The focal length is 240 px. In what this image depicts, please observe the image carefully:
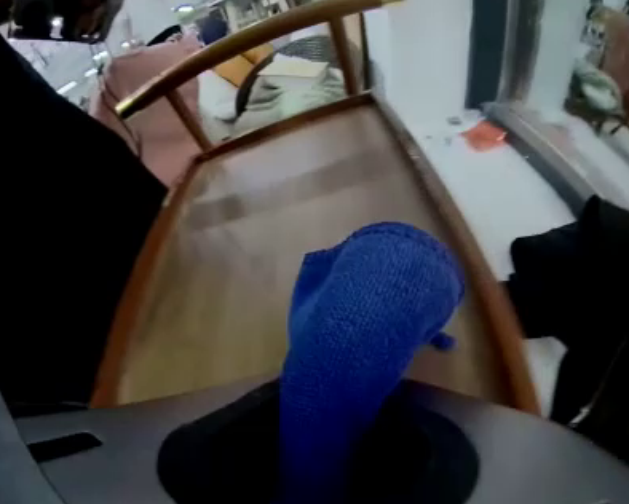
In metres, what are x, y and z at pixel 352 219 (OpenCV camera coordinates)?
(0.028, -0.024, 0.175)

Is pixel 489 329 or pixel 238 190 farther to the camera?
pixel 238 190

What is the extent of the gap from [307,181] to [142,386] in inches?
8.72

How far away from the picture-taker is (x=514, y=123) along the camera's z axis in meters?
0.503

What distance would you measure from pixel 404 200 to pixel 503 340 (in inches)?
4.45

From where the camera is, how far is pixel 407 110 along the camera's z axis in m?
0.694

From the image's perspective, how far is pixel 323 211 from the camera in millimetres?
188

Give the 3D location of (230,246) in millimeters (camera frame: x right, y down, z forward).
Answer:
(-71, -5, 199)

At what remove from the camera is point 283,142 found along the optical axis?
26.3cm

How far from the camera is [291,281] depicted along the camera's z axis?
0.536 feet

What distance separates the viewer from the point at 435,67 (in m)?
0.567

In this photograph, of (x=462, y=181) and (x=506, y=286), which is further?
(x=462, y=181)

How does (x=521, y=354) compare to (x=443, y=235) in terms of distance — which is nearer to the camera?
(x=521, y=354)

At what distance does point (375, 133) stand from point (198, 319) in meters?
0.232

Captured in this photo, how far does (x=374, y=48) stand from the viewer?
0.701 meters

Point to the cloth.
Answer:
[359,327]

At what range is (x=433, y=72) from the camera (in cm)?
58.1

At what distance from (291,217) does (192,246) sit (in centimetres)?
10.2
